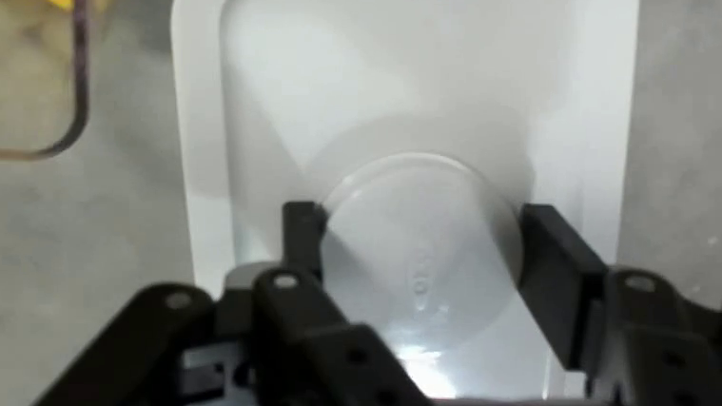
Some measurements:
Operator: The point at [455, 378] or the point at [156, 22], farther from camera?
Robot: The point at [156, 22]
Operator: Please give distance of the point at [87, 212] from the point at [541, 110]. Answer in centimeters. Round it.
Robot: About 32 centimeters
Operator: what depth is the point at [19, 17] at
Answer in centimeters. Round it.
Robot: About 33 centimeters
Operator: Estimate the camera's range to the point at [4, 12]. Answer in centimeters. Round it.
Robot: About 33 centimeters
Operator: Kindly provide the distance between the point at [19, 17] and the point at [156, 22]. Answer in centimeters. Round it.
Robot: About 7 centimeters
